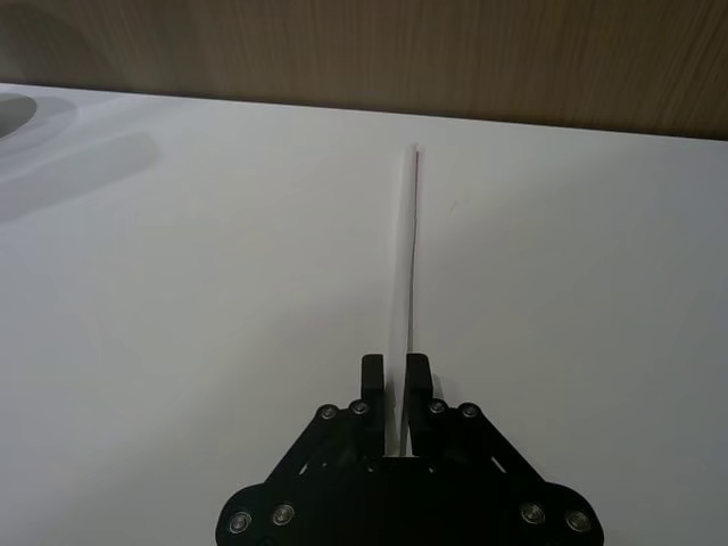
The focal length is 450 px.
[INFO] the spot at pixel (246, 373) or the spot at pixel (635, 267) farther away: spot at pixel (635, 267)
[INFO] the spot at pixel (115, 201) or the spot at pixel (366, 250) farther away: spot at pixel (115, 201)
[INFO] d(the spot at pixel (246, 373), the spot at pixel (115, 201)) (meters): 0.151
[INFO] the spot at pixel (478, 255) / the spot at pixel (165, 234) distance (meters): 0.166
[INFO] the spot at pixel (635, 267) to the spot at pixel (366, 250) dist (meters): 0.131
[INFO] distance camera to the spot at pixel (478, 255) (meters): 0.226
